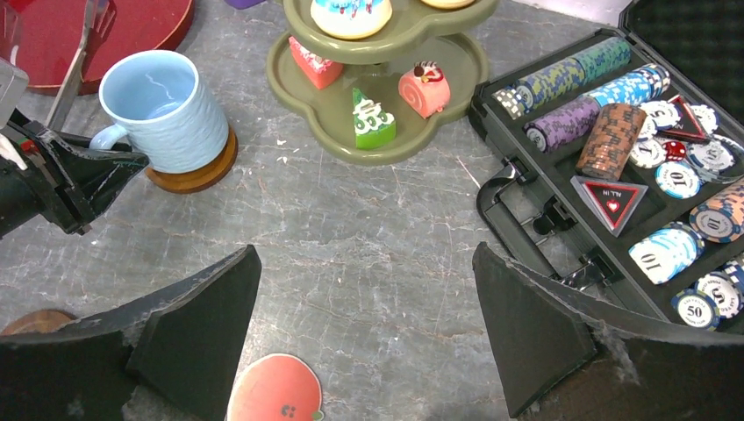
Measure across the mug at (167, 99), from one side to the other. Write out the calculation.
Physical size ≈ 10.6 cm
Edge pixels: (148, 157), (182, 55)
Size in the image = √((182 - 148)² + (157 - 55)²) = 108 px
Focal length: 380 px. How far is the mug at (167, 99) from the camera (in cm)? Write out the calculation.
Depth = focal length · physical size / size in the image = 380 · 10.6 / 108 = 37.3 cm
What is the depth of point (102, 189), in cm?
34.4
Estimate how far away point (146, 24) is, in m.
0.53
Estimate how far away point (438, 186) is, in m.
0.43
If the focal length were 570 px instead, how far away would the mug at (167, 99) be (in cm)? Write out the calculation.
Depth = focal length · physical size / size in the image = 570 · 10.6 / 108 = 55.9 cm
